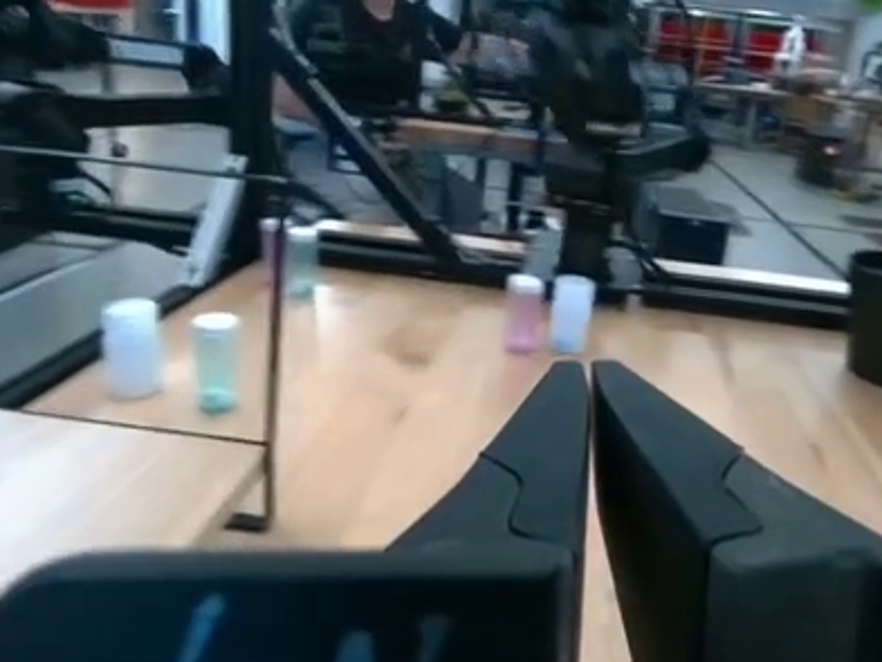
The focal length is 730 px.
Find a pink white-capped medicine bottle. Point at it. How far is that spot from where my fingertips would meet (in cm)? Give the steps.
Where the fingertips would meet: pixel (602, 399), depth: about 10.9 cm
Pink white-capped medicine bottle: pixel (524, 286), depth: about 62.0 cm
Forward = object depth - fingertip depth = 62.0 - 10.9 = 51.1 cm
Right of the fingertips: about -1.7 cm
Down from the fingertips: about -1.0 cm
Distance = sqrt(forward^2 + right^2 + down^2) = sqrt(51.1^2 + (-1.7)^2 + (-1.0)^2) = 51.1 cm
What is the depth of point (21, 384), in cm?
48.1
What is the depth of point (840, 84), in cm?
399.6
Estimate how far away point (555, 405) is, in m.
0.091
